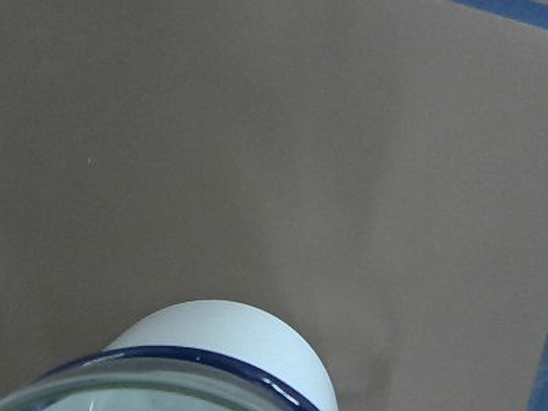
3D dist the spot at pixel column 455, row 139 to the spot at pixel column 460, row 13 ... 2.0 inches
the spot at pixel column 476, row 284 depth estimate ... 9.9 inches
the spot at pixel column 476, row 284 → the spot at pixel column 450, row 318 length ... 0.7 inches
